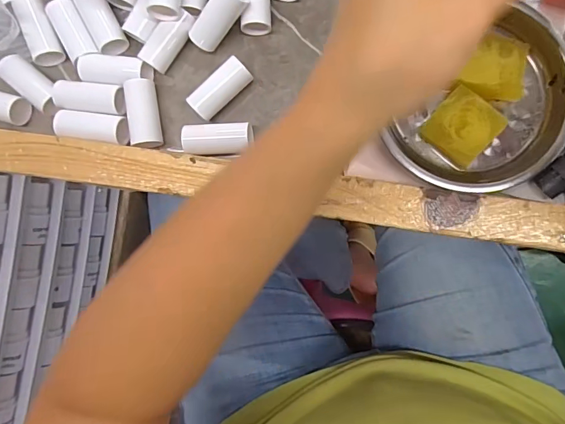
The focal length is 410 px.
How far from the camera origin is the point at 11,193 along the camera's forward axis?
36.0 cm

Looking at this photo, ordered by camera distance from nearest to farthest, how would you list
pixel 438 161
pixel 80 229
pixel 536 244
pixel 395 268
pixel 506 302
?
pixel 536 244 < pixel 438 161 < pixel 506 302 < pixel 395 268 < pixel 80 229

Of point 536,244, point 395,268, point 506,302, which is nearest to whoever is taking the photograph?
point 536,244

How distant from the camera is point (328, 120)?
0.535ft

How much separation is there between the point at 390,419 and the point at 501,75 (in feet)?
0.84

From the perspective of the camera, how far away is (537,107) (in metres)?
0.26

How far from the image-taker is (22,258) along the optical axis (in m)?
0.39

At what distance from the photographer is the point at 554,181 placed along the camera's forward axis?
0.807ft

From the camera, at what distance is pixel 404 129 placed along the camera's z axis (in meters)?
0.28

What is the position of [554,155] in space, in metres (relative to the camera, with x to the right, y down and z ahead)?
(0.176, -0.037, 0.247)

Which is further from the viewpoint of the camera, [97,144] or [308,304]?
[308,304]

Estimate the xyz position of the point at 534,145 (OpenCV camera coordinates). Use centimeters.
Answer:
(16.8, -4.5, 25.5)

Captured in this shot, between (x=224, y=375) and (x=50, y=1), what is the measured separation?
0.34 metres

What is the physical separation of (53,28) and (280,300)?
31.5cm

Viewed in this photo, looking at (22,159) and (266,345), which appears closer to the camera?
(22,159)

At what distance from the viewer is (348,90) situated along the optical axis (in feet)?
0.51

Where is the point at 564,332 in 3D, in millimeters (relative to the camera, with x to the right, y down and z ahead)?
(611, 257, 857)

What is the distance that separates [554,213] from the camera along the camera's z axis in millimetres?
246

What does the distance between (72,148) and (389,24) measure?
0.759 feet

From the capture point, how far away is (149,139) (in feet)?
0.95

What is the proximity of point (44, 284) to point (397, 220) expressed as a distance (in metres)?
0.34
